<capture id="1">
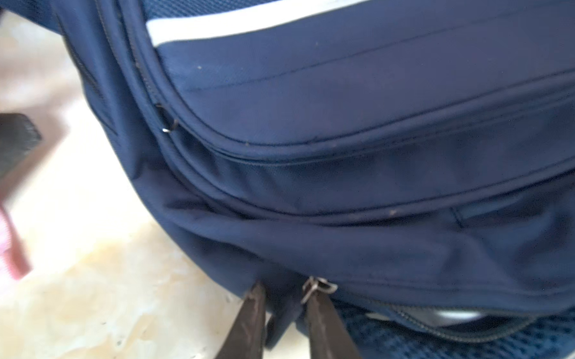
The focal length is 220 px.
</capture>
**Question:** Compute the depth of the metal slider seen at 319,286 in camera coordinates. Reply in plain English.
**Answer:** Around 85 mm.

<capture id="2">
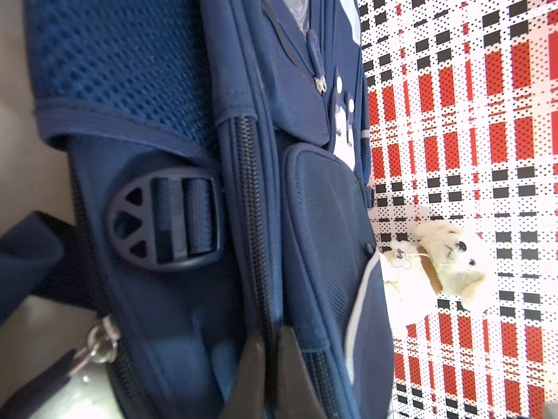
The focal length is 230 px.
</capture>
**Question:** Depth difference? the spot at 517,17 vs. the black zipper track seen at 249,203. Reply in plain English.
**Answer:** 328 mm farther.

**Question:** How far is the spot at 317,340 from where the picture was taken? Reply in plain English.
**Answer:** It's about 92 mm away.

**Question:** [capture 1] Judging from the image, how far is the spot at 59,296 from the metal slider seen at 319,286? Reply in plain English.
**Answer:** approx 147 mm

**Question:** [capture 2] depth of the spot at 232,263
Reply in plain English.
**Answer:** It's about 88 mm away.

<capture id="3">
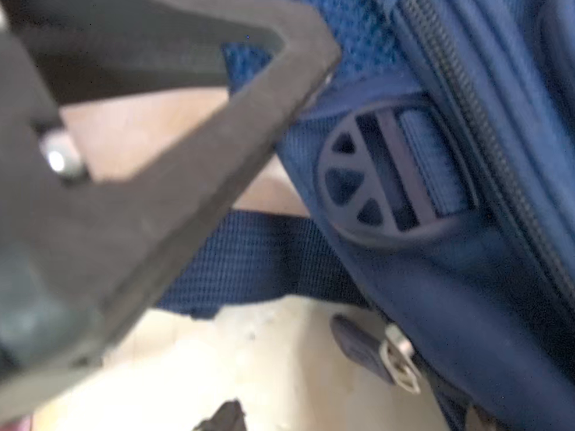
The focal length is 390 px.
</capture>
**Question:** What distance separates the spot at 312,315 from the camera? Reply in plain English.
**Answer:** That's 132 mm.

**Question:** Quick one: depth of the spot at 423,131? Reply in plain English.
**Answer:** Close to 87 mm.

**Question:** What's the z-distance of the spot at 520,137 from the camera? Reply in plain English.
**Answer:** The camera is 74 mm from the spot at 520,137.

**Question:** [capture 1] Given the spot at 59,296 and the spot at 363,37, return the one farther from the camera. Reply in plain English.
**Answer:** The spot at 59,296 is deeper.

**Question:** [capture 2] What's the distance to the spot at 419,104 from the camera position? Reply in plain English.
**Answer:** Looks like 499 mm.

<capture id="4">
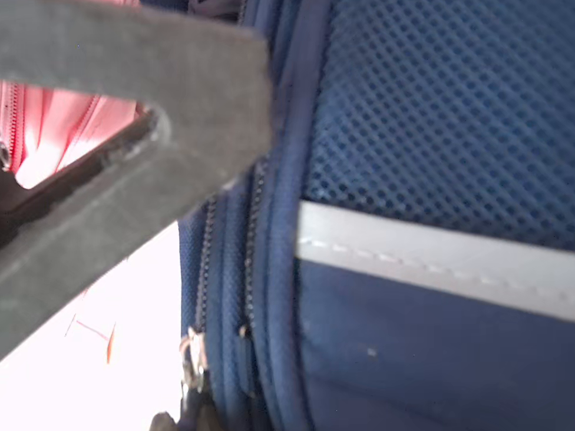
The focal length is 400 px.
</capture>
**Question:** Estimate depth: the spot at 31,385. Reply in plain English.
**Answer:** That's 197 mm.

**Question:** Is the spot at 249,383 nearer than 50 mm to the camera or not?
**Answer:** No

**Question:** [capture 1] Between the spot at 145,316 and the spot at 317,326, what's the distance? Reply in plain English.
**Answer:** Straight line: 103 mm.

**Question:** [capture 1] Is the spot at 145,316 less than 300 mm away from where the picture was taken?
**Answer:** Yes

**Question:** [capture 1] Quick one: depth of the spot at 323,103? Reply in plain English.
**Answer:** 85 mm.

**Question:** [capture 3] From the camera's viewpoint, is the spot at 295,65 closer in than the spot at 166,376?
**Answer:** Yes

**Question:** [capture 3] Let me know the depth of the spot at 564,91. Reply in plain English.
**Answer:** Approximately 75 mm.

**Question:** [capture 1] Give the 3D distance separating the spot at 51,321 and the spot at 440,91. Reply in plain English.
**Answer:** The distance is about 217 mm.

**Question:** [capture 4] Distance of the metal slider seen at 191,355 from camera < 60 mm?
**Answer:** No

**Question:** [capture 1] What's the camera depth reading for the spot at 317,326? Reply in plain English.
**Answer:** Looks like 75 mm.

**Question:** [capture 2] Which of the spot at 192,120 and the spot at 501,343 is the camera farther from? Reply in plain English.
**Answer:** Farther: the spot at 501,343

